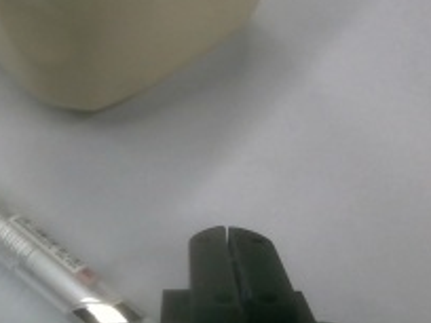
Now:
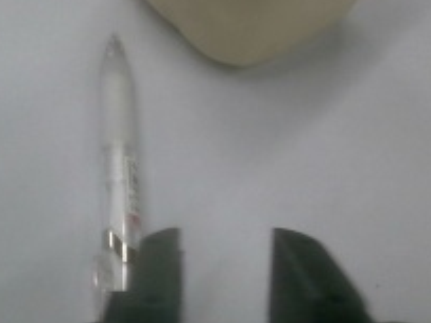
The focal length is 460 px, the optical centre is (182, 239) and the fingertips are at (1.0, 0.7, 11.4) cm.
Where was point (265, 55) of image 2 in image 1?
[126, 93]
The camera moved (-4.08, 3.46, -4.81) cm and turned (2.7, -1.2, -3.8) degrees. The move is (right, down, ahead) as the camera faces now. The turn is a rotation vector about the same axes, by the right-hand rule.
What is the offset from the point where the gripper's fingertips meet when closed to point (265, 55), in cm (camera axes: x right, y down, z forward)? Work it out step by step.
Match in image 1: (126, 93)
Lens distortion: small
Without the rotation = (126, 93) rotated by (-2.7, 1.2, 3.8) degrees = (145, 114)
Parallax in x = 145 - 265 = -120 px
Pixels from centre = 145 - 182 = -37 px
Depth = (focal length · move right - pixels from centre · move ahead) / parallax = (460 · (-4.08) - (-37) · (-4.81)) / (-120) = (-1876.8 - 177.97) / (-120) = -2054.77 / (-120) = 17.1 cm
Right of the camera = (x - centre x) · depth / focal length = (265 - 182) · 17.1 / 460 = 3.1 cm
Down from the camera = (y - centre y) · depth / focal length = (55 - 239) · 17.1 / 460 = -6.8 cm
Offset = (right, down, depth) - fingertips = (3.1, -6.8, 17.1) - (1.0, 0.7, 11.4) = (2.1, -7.5, 5.7) cm
Would the fingertips close on that exact spot? no
